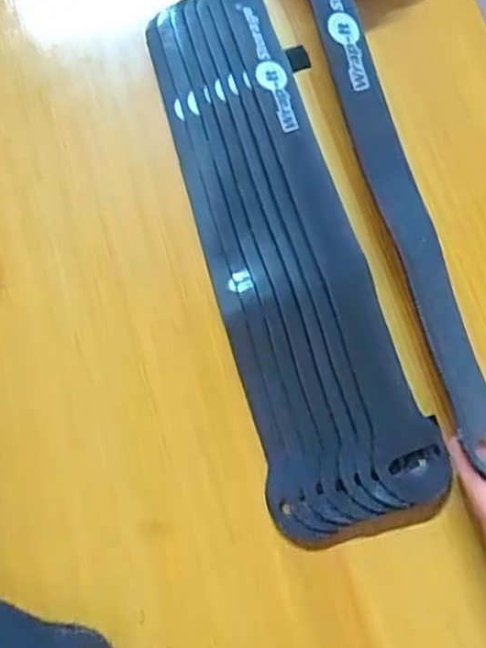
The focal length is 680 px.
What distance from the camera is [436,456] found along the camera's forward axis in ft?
0.794

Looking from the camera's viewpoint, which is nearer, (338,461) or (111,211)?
(338,461)

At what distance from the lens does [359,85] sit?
234 millimetres

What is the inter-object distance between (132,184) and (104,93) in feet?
0.137

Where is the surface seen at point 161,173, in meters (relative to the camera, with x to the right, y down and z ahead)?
(-0.032, -0.060, 0.263)

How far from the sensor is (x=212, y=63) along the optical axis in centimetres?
25.3

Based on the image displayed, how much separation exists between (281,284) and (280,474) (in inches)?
2.55

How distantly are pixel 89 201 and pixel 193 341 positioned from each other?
7.0cm

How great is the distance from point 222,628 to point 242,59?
0.200 metres

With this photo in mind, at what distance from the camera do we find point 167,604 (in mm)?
244

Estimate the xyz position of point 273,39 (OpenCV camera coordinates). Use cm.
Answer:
(1.3, -11.4, 25.8)

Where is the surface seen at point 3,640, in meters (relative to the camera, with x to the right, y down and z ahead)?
(-0.076, 0.096, 0.235)

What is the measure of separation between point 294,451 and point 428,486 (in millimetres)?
44

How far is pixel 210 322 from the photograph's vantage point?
0.255 metres

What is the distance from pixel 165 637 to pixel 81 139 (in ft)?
0.594

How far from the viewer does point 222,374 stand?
25.3 cm

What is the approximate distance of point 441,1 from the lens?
261 millimetres

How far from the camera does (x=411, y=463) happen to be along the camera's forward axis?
24.0 centimetres

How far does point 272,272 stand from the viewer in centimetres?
25.4
